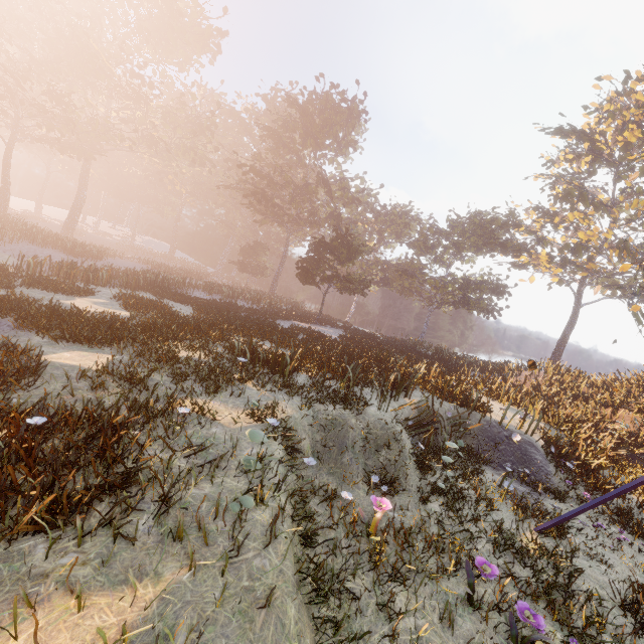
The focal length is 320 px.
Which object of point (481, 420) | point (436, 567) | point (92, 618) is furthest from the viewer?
point (481, 420)

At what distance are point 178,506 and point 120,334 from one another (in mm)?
7178

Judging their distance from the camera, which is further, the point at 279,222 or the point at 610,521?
the point at 279,222

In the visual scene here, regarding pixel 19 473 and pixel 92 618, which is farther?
pixel 19 473

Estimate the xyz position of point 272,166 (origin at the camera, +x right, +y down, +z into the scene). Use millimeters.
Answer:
(-6927, -21621, 44781)

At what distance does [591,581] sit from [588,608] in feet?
3.26

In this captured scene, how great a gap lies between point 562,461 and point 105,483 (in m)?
13.6

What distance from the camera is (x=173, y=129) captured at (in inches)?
1624

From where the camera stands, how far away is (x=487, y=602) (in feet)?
16.8

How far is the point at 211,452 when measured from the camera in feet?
17.2

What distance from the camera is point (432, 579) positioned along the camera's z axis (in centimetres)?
521

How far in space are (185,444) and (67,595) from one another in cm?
262

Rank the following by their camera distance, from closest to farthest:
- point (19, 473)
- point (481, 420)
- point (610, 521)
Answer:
point (19, 473) < point (610, 521) < point (481, 420)

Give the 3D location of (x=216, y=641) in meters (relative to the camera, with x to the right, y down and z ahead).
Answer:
(-0.86, 2.60, 2.62)

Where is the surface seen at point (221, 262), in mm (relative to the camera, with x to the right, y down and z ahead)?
(-19764, -11819, 63562)

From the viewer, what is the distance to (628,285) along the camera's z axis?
38.4 metres

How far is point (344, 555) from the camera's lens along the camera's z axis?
204 inches

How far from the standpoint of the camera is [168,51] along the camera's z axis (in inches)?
1640

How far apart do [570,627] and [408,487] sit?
11.0 ft

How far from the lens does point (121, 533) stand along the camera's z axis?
10.7 ft

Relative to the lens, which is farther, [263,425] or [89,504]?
[263,425]

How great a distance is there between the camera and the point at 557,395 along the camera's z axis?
61.4 feet

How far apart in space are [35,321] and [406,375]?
44.5 ft
